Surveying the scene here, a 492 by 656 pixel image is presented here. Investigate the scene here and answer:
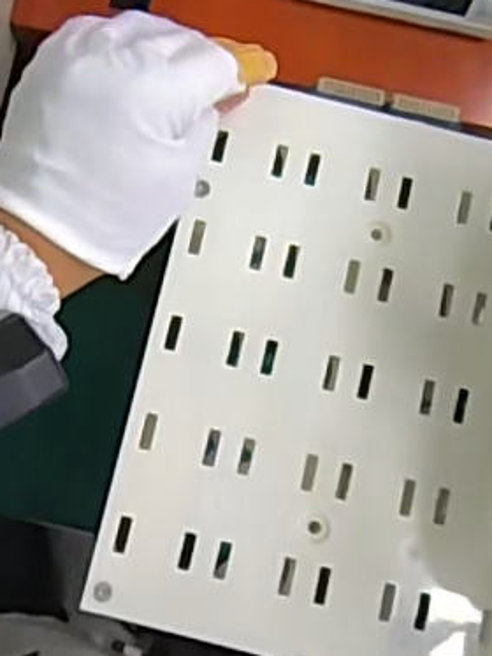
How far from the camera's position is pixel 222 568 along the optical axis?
439 mm

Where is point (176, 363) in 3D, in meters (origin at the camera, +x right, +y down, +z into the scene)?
(-0.030, 0.014, 0.442)

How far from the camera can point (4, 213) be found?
393mm

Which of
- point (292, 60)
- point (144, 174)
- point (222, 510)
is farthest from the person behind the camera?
point (292, 60)

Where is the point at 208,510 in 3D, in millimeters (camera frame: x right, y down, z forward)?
(-16, 75, 440)

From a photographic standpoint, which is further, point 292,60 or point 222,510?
point 292,60

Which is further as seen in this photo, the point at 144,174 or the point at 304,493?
the point at 304,493

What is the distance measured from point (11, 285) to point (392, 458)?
18.1 cm

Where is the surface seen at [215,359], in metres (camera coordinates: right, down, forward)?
(-0.013, 0.013, 0.444)

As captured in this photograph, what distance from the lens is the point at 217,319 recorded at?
44.5 centimetres

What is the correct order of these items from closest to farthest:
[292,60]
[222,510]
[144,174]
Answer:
[144,174] < [222,510] < [292,60]

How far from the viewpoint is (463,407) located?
45.3 cm

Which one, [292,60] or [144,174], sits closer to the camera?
[144,174]

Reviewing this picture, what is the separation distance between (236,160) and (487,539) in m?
0.192

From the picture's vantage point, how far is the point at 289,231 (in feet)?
1.474

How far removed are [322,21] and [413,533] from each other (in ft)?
0.843

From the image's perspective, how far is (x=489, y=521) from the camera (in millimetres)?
451

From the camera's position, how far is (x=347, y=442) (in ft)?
1.464

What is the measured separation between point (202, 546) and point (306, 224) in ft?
0.468

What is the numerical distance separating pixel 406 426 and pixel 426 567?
57mm

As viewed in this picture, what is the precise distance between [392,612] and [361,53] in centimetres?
27.2

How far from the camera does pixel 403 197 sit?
45.7cm

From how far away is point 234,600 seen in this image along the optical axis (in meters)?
0.439
